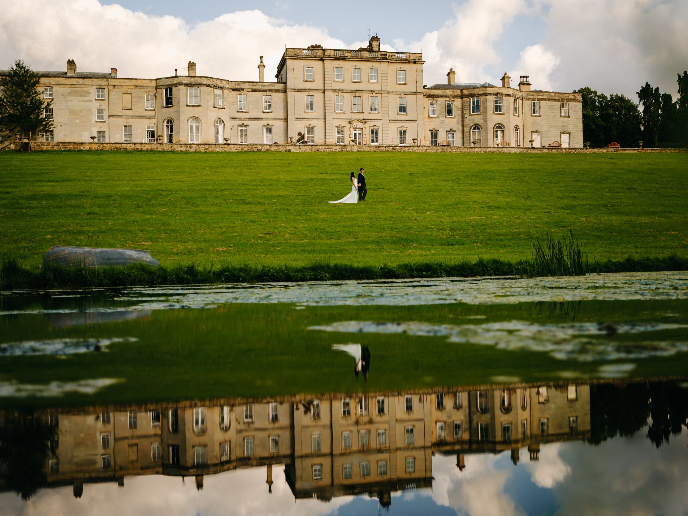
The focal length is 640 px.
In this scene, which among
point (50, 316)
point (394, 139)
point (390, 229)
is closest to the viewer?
point (50, 316)

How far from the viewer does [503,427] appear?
133 inches

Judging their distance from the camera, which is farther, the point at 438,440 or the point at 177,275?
the point at 177,275

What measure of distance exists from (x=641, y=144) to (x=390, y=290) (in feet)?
196

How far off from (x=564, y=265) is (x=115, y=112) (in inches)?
2664

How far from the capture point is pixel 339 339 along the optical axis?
685 cm

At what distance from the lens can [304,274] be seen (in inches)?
750

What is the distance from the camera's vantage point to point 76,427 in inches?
145

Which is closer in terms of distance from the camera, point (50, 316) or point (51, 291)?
point (50, 316)

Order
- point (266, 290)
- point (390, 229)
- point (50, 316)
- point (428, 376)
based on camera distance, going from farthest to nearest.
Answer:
1. point (390, 229)
2. point (266, 290)
3. point (50, 316)
4. point (428, 376)

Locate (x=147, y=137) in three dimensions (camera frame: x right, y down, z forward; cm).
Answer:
(-2293, -1409, 7567)

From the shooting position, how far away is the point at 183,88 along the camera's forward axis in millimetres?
71802

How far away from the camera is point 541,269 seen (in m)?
17.8

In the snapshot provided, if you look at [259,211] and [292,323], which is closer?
[292,323]

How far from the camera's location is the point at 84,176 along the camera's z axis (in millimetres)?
42905

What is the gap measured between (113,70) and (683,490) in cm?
8309

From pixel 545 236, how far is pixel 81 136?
62896mm

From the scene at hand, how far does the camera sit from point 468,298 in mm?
11460

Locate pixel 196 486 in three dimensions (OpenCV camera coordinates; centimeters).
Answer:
(-65, 101, 286)

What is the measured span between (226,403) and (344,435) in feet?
3.29

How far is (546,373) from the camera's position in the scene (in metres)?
4.59

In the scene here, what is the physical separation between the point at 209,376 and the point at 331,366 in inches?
37.8

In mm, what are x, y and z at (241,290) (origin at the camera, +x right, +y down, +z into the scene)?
(-2420, 769, 15278)
